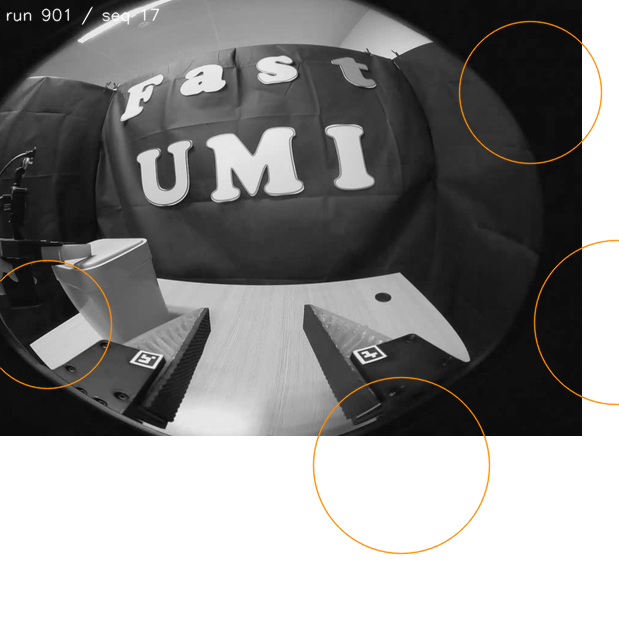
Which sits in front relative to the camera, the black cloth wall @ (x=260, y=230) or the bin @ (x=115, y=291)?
The bin is closest.
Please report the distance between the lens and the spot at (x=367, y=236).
The spot at (x=367, y=236) sits about 0.803 metres away.
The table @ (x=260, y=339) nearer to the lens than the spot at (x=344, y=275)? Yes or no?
Yes.
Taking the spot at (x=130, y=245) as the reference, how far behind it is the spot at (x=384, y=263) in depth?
0.554 metres, approximately.
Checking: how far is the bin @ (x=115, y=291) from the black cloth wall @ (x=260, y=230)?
That's roughly 0.590 metres.
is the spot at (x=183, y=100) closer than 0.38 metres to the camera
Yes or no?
No.
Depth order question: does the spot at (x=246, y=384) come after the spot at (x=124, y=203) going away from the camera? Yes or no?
No.
